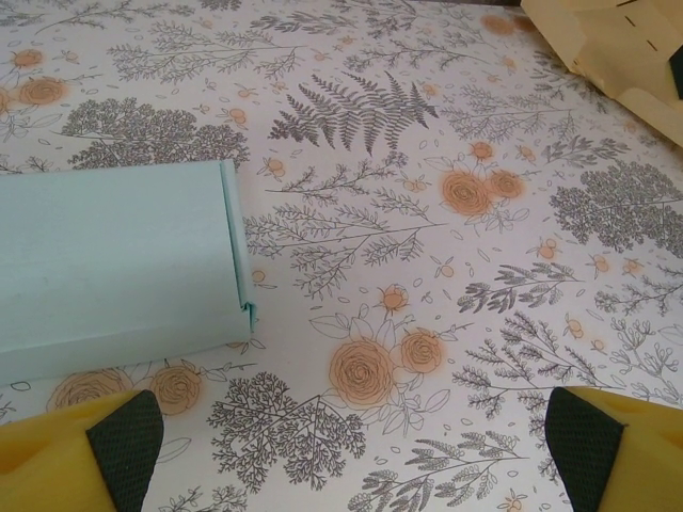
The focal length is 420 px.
Prompt: Along the approach vector, what's the offset from the TCP to the teal box located at x=124, y=261? Report lengths in cm.
Response: 11.9 cm

Prompt: lateral offset of the teal box located at x=124, y=261 from the gripper fingers? Report lengths in cm.
Response: 11.5 cm to the left

